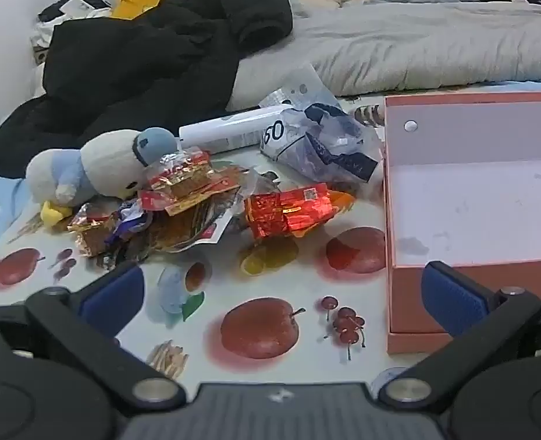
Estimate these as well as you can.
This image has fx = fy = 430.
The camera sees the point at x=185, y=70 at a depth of eighty-four centimetres.
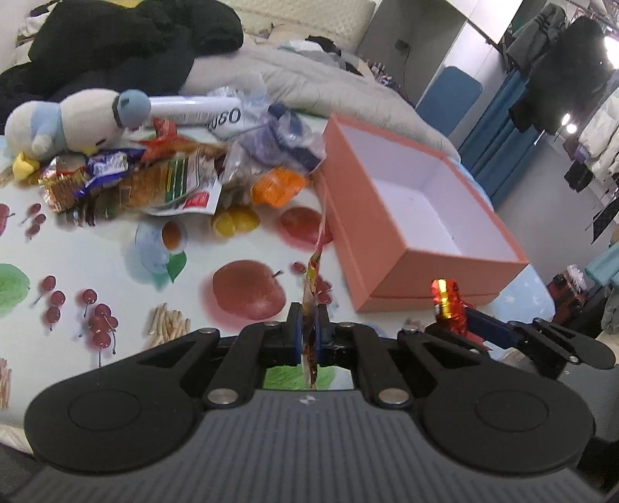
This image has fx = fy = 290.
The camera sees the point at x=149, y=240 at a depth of thirty-two centimetres.
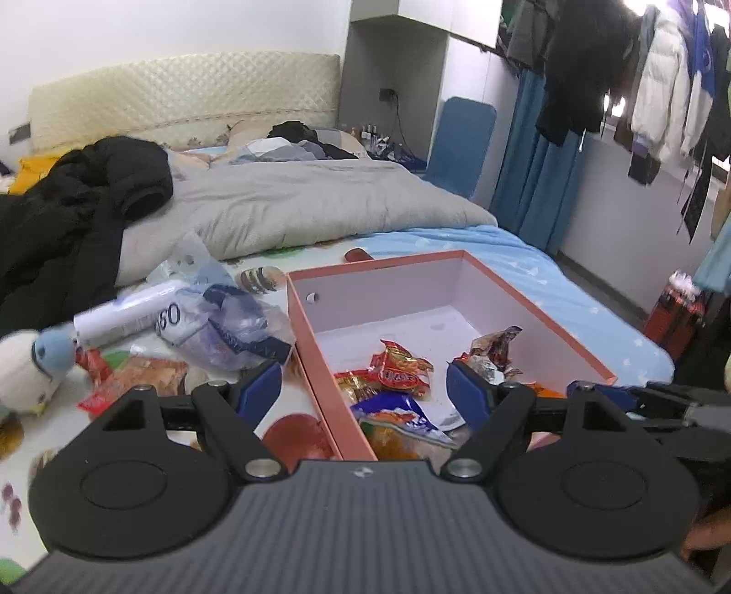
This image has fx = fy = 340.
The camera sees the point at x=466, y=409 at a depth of twelve centimetres.
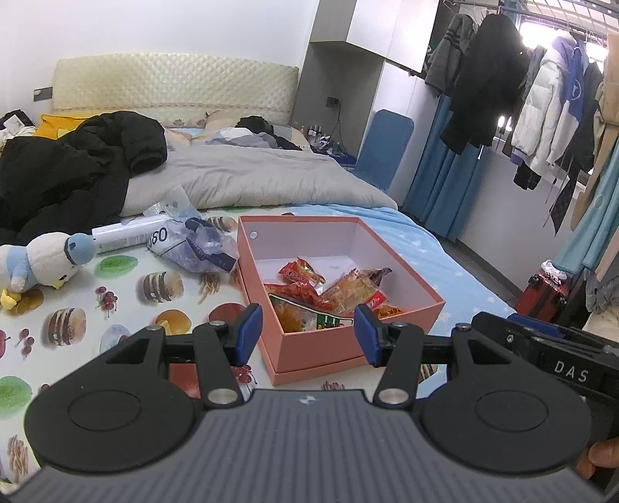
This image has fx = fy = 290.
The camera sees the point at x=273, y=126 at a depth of one hundred seventy-five centimetres.
